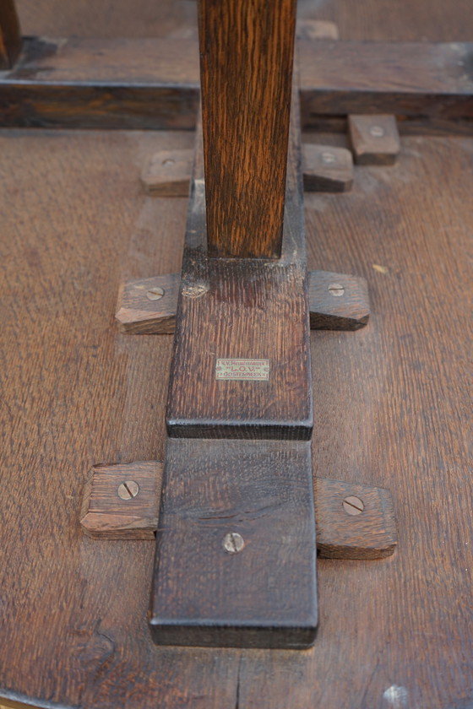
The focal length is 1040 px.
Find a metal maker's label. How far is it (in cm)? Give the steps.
Location: (242, 370)
Endpoints: (215, 369), (269, 370)
Apparent size = sqrt((269 - 215)^2 + (370 - 369)^2) = 54 px
Physical size ≈ 2.8 cm
Depth = focal length * physical size / apparent size = 1040 * 2.8 / 54 = 53.9 cm
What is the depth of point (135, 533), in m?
0.534
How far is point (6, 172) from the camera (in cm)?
72.6
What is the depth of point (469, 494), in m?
0.555
